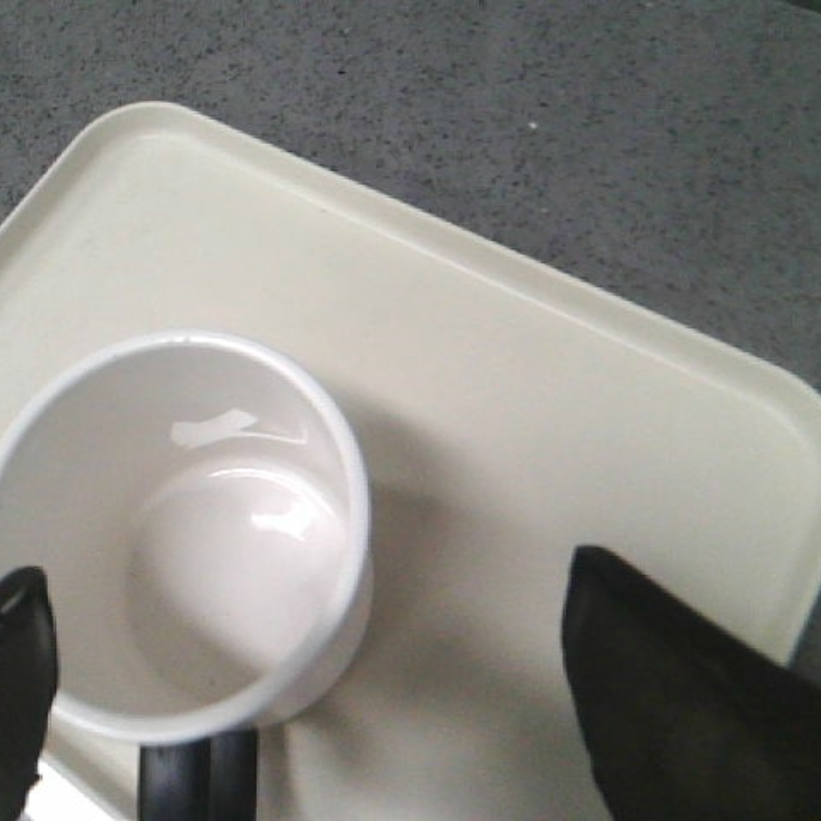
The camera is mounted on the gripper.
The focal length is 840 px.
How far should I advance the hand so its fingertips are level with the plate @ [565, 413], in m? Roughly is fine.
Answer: 0.16
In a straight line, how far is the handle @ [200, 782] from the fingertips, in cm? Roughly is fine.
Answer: 11
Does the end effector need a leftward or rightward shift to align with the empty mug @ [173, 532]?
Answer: left
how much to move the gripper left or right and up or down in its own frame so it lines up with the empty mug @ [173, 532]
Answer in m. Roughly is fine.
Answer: left 0.05, down 0.07
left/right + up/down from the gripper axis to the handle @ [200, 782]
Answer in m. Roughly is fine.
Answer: left 0.03, down 0.09
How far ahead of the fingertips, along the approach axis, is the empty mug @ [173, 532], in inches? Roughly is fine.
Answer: 6
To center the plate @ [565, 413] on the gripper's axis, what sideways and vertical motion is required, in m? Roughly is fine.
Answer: right 0.08, down 0.03
